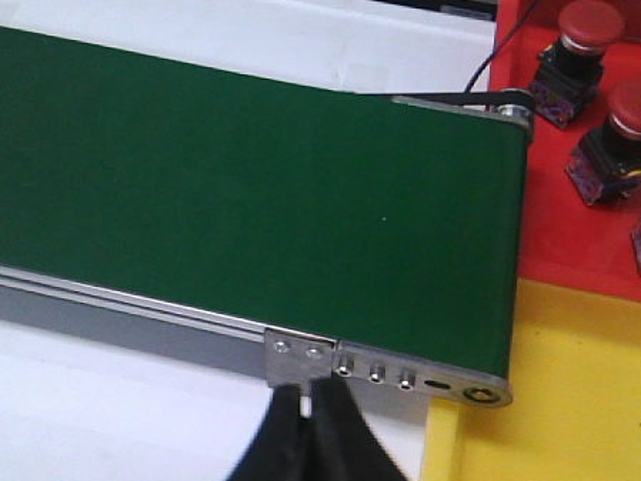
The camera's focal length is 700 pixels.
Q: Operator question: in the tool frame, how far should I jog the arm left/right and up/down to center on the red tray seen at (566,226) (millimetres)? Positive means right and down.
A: (+156, +69)
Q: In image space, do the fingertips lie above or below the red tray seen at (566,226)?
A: Below
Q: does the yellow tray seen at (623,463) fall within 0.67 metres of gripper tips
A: Yes
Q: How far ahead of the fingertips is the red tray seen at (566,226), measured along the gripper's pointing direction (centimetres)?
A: 31.3
